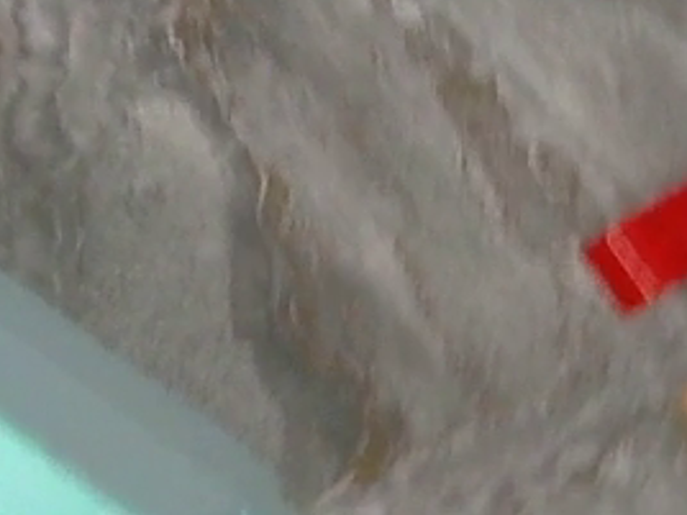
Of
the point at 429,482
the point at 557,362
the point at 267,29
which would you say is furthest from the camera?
the point at 267,29

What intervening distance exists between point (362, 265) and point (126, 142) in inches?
3.92

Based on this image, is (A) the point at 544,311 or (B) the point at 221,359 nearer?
(B) the point at 221,359

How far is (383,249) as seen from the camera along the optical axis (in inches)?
14.97

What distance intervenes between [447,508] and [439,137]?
0.15 metres

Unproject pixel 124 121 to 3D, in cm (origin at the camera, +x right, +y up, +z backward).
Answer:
(-8.2, 5.1, -38.1)

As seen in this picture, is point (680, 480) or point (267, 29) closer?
point (680, 480)

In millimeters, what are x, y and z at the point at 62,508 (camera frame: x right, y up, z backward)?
(-92, -82, -324)

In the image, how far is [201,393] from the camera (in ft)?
1.14

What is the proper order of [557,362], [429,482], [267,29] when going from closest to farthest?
1. [429,482]
2. [557,362]
3. [267,29]

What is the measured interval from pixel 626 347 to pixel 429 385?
3.20 inches

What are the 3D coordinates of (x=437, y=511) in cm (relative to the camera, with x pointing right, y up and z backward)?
(3.3, -8.9, -34.7)

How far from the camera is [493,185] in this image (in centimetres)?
39.9

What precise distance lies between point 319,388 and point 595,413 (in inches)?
4.13

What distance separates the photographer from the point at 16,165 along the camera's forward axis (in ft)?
1.21

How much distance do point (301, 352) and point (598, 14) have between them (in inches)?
8.05

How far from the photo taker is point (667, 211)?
38.7 cm

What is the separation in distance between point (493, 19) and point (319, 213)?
12.1 centimetres

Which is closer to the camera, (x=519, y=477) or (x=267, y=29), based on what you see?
(x=519, y=477)

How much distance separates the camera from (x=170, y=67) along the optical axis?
15.47 inches

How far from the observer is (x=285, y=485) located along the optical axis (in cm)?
34.2

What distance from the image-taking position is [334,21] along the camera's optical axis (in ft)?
1.36

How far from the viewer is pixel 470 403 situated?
0.36m
